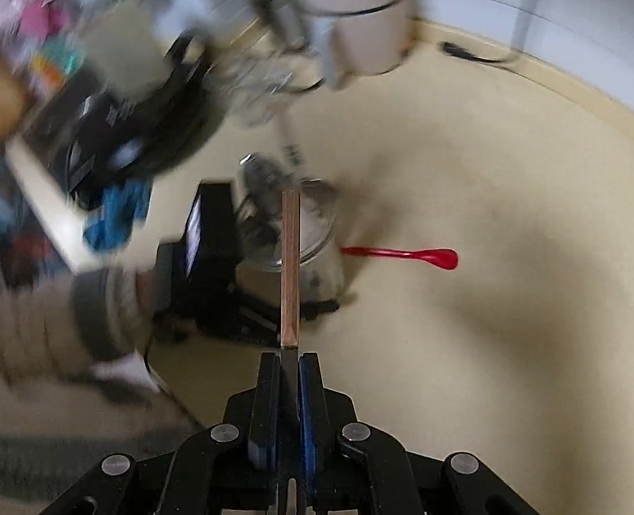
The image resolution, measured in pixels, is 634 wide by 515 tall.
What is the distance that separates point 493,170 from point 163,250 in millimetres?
411

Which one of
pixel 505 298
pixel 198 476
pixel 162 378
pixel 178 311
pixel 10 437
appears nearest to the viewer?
pixel 198 476

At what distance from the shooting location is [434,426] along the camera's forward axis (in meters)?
0.31

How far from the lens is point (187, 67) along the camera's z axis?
0.52m

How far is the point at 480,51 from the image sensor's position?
501 mm

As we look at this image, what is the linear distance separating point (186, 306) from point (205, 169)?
11.95 inches

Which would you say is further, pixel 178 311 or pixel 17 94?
pixel 17 94

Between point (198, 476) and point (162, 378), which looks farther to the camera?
point (162, 378)

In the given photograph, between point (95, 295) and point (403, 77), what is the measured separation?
546mm

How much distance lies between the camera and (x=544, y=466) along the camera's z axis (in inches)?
10.18

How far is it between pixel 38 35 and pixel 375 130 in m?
0.94

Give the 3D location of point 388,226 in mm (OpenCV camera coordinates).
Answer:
(85, -37, 415)

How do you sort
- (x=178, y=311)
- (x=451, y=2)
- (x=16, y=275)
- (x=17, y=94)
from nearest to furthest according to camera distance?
(x=178, y=311), (x=451, y=2), (x=17, y=94), (x=16, y=275)

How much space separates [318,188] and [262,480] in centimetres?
21.0

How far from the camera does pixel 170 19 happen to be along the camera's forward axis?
63.0 centimetres

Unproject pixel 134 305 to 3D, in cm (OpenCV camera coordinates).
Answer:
(-18.5, 4.8, 32.3)

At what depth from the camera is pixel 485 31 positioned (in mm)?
467

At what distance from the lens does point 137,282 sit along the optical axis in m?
0.33

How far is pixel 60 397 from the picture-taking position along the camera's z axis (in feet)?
0.81

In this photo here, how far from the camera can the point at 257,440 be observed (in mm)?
75

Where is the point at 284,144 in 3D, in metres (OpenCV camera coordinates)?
(-0.047, -0.170, 0.512)

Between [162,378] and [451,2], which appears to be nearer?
[162,378]

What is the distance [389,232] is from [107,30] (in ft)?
1.74
